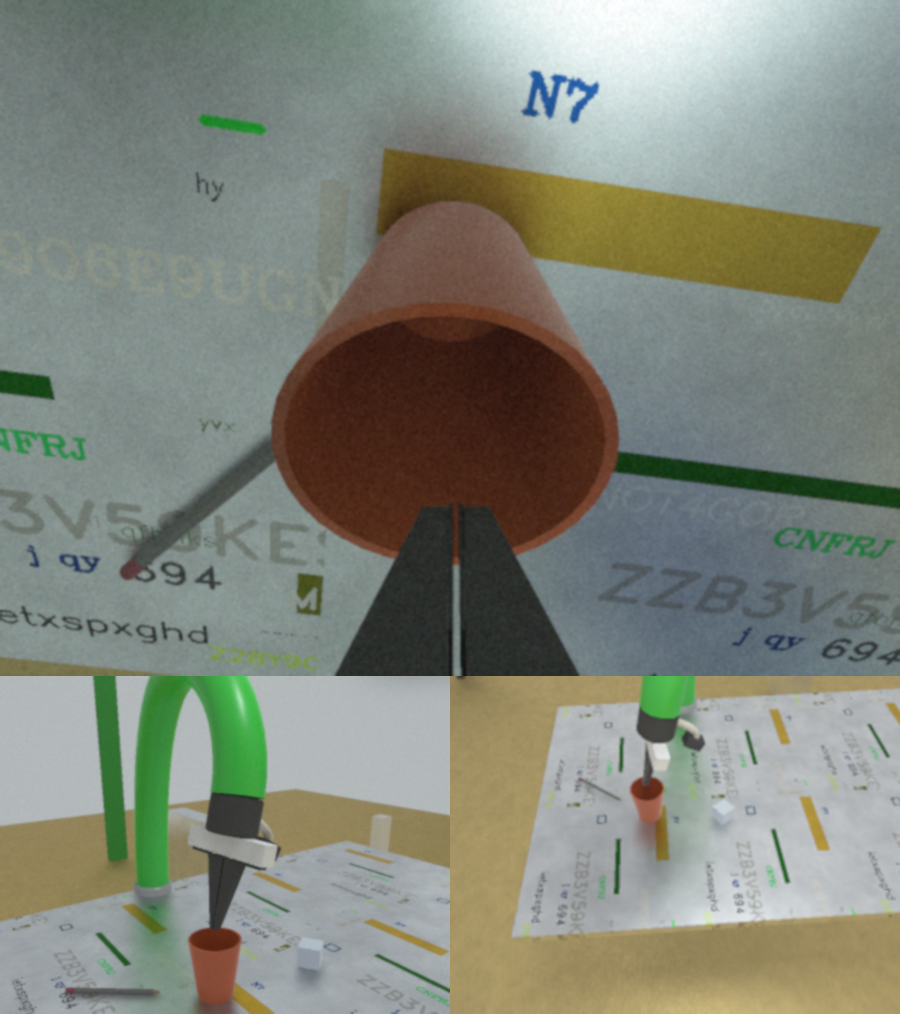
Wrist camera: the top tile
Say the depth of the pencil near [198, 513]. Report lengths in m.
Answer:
0.268 m.
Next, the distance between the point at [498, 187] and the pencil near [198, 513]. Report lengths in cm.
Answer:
19.1 cm.
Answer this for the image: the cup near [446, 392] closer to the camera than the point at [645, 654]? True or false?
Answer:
True.
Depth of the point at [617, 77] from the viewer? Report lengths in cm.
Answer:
17.7 cm.
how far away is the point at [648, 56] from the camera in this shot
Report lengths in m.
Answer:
0.174 m.
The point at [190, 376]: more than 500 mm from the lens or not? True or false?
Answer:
False.
